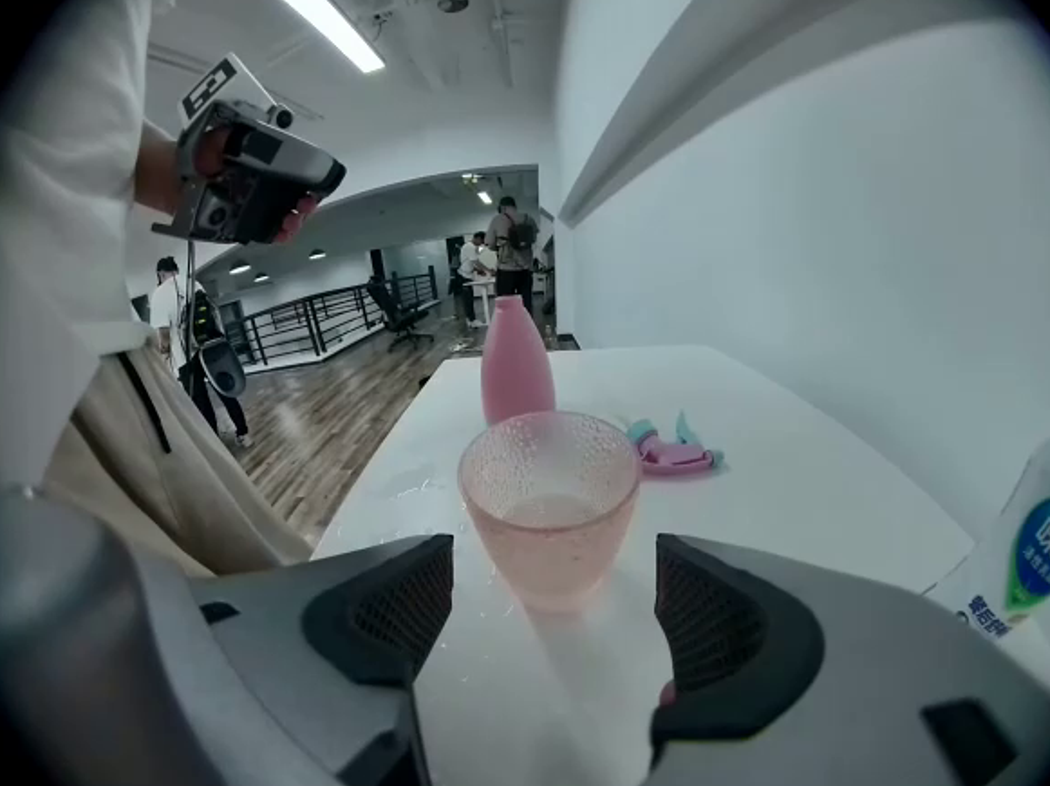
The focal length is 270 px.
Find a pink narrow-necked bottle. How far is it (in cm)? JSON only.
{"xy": [515, 362], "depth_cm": 26.6}
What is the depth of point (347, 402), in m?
2.23
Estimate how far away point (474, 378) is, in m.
0.48
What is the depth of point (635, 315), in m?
1.23
